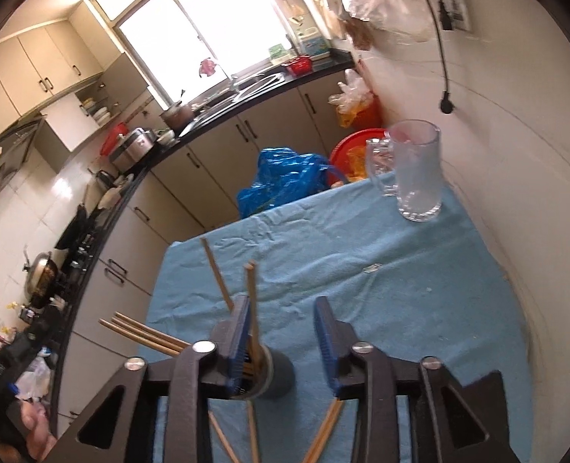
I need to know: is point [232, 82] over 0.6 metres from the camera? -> yes
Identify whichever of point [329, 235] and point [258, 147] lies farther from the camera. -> point [258, 147]
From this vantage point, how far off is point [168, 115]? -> ~1.43 metres
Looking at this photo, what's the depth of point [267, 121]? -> ~1.23 metres
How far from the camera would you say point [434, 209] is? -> ~0.34 metres
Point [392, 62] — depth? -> ~0.56 metres
